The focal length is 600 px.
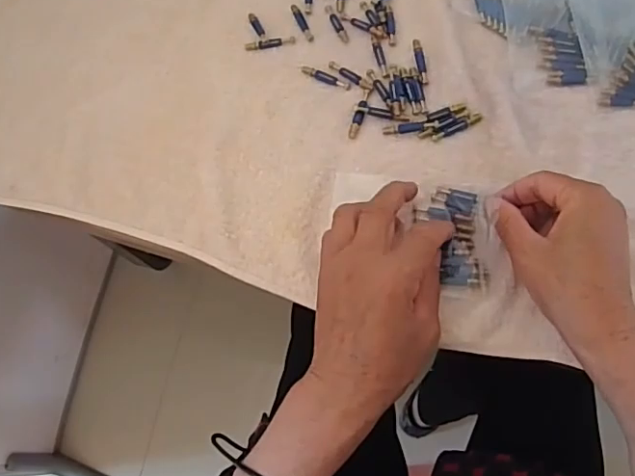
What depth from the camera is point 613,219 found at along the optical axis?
311 mm

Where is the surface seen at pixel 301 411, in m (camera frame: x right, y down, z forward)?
(-0.011, 0.101, 0.338)

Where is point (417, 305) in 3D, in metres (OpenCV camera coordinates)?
(0.057, 0.039, 0.338)

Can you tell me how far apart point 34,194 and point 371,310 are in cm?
29.9

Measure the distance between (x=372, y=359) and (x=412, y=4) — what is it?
0.28 m

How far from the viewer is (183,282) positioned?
125.0cm

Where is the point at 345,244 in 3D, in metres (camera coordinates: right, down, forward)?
(0.017, 0.004, 0.353)

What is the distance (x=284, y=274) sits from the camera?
0.39 meters

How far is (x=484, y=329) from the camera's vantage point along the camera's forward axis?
361 millimetres

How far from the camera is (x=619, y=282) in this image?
303 millimetres

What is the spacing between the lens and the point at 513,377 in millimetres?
601

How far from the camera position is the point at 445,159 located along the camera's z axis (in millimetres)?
402

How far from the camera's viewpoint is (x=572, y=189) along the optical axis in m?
0.32

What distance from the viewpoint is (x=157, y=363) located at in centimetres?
120.4
